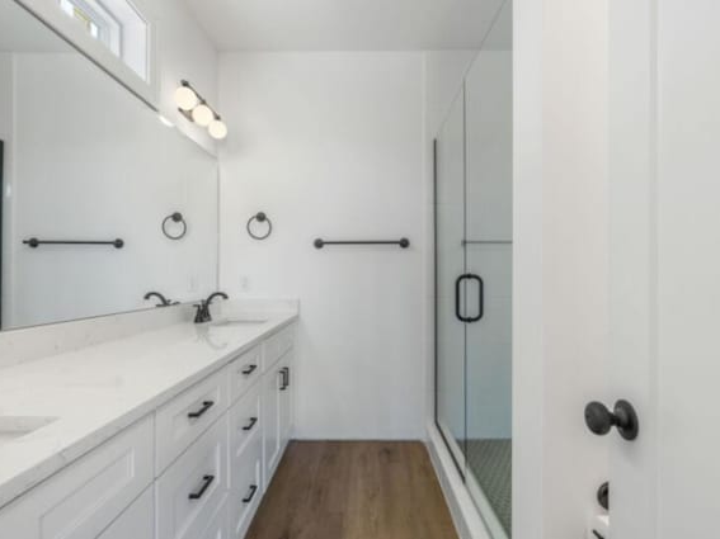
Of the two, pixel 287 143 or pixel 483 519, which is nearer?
pixel 483 519

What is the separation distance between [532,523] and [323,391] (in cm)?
175

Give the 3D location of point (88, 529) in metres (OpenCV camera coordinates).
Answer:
(-0.48, 0.46, 0.63)

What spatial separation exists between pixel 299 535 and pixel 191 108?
2260mm

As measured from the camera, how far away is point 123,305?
1.60m

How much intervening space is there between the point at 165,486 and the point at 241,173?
202cm

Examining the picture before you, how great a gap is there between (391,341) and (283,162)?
1.44m

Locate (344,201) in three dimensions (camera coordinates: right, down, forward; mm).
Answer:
(-106, -472, 2469)

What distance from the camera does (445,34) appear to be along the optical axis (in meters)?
2.29

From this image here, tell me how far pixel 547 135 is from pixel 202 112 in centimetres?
201

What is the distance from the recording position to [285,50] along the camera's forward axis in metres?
2.44

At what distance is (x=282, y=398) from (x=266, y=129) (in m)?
1.78

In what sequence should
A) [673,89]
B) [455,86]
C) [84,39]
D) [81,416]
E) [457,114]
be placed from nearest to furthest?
[673,89] → [81,416] → [84,39] → [457,114] → [455,86]

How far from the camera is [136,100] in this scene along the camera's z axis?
1694mm

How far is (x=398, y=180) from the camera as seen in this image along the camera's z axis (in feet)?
8.11

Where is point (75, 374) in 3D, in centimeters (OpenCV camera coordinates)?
(-79, 29, 99)

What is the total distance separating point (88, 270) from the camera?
1421 millimetres

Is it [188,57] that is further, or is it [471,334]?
[188,57]

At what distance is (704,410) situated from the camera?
43 centimetres

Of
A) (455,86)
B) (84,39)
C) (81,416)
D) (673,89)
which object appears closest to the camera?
(673,89)

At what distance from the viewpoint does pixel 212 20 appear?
217cm

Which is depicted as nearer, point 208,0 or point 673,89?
point 673,89

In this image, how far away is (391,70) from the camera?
8.08ft
